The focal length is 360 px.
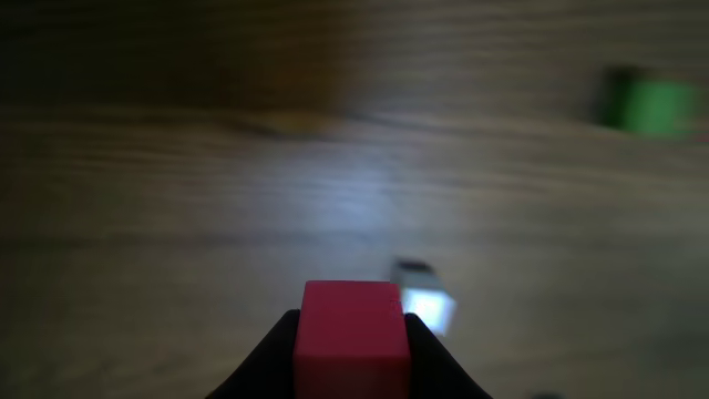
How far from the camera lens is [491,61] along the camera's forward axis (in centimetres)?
19.7

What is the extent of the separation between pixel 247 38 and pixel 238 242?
11.3 cm

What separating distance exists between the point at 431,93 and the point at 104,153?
181 millimetres

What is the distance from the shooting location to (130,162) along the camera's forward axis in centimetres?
19.5

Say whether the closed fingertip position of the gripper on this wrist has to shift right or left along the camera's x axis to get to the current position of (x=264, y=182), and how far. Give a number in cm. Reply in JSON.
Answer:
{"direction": "left", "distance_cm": 4.7}

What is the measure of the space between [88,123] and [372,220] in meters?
0.164

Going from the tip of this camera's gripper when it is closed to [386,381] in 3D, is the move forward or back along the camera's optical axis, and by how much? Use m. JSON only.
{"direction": "back", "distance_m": 0.020}

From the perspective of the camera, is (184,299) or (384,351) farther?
(184,299)

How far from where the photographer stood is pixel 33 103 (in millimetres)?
182

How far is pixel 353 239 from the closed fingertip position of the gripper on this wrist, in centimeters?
12.5

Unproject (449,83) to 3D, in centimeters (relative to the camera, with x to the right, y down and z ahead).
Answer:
(5.7, -6.5, 19.9)

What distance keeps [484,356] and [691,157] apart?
0.186m

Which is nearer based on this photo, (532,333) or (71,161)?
(71,161)

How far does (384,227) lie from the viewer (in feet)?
0.722

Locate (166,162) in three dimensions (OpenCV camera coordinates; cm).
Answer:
(-9.9, -2.1, 19.7)

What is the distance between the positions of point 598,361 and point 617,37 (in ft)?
0.750

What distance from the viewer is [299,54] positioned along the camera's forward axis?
7.35 inches

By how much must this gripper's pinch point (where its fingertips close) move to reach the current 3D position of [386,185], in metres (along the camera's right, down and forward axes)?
(0.023, -0.044, 0.116)

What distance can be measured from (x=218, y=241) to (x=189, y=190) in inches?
1.35

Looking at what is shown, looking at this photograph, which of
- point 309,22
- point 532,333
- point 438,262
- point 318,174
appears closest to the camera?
point 309,22

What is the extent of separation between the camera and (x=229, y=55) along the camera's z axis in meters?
0.184

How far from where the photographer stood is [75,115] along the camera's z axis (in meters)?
0.186

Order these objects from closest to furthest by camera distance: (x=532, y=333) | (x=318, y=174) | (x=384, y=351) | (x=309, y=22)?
(x=384, y=351)
(x=309, y=22)
(x=318, y=174)
(x=532, y=333)

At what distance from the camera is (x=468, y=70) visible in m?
0.198

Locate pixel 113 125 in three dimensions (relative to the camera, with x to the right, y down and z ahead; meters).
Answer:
(-0.123, -0.040, 0.189)

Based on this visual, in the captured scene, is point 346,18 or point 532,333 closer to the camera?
point 346,18

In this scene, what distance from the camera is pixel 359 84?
0.640ft
